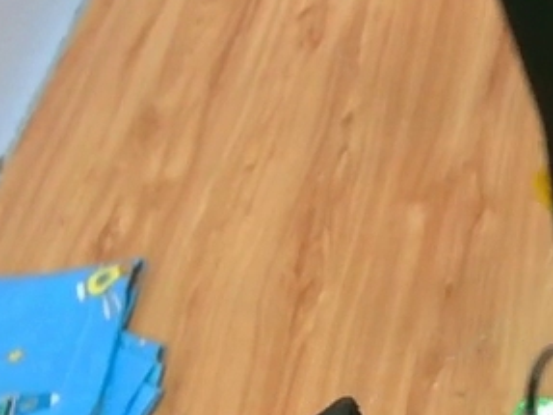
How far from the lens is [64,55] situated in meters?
0.882

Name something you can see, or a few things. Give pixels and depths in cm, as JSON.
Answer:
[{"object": "folded blue cloth", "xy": [27, 394], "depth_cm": 60.8}]

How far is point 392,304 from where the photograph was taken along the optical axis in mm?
520

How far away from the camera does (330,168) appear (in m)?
0.616

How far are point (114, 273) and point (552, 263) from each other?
0.323m

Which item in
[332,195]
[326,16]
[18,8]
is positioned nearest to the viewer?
[332,195]

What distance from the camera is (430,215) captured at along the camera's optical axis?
0.546 meters

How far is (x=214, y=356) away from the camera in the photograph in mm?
570

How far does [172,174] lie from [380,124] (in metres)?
0.178

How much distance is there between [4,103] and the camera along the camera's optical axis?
865 mm

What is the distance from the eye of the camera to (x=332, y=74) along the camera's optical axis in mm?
676

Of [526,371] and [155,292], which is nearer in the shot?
[526,371]

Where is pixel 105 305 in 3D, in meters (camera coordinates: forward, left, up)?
(0.632, 0.116, -0.071)

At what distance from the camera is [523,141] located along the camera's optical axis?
1.776 ft

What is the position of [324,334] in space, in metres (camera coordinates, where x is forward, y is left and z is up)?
(0.533, -0.031, -0.080)

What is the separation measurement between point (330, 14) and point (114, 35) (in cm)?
23.4

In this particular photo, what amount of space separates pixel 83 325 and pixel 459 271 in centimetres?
27.5

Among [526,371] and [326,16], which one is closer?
[526,371]
